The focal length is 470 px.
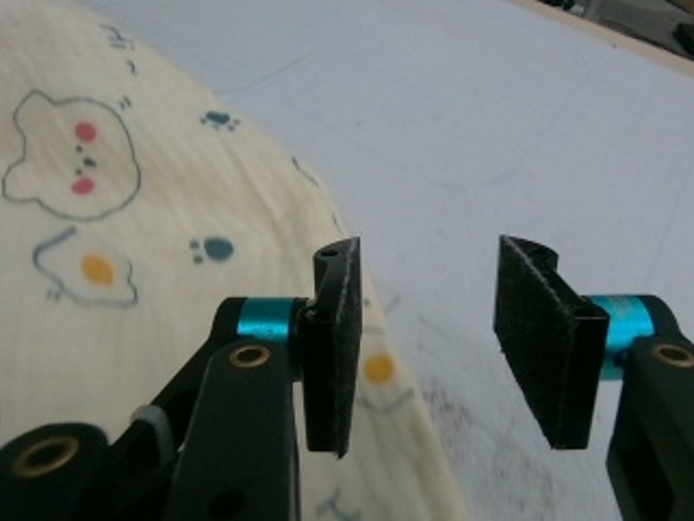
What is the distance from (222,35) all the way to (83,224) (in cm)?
15.0

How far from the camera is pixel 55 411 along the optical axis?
0.460 ft

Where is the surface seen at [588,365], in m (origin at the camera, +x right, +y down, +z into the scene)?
(0.038, 0.017, 0.071)

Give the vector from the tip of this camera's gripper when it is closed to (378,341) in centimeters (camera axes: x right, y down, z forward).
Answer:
(-0.6, 2.1, 4.7)

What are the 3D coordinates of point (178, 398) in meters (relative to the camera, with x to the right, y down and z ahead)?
(-0.023, 0.019, 0.067)

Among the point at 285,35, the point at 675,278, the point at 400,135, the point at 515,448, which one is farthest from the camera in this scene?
the point at 285,35

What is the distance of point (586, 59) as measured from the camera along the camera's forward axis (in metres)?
0.286

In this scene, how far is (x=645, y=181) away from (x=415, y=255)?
12.8cm

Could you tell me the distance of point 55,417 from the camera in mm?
139

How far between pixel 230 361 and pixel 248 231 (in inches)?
4.73

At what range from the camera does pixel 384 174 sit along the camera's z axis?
210mm

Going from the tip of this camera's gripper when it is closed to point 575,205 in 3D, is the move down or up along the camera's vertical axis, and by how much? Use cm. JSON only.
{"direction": "up", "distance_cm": 3.1}

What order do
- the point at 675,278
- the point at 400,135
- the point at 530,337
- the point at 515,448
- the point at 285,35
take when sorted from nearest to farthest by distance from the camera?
the point at 530,337 → the point at 515,448 → the point at 675,278 → the point at 400,135 → the point at 285,35

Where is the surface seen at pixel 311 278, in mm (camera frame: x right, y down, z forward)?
(-12, 7, 171)

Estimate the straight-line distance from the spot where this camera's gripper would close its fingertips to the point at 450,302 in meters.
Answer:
0.062

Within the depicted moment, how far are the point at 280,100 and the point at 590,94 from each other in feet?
0.578

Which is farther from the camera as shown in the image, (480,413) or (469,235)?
(469,235)

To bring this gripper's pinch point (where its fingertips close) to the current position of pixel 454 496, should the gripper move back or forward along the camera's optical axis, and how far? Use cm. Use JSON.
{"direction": "forward", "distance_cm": 1.9}

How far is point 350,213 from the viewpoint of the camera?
0.636 ft

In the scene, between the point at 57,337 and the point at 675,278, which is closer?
the point at 57,337

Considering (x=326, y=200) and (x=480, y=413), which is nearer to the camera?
(x=480, y=413)

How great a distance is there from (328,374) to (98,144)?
16.7 cm

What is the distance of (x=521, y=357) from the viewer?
0.291 feet

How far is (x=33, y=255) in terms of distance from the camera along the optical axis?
174mm

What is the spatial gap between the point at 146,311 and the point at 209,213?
0.044 meters

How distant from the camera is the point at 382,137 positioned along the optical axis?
225 millimetres

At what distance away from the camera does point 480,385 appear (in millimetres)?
150
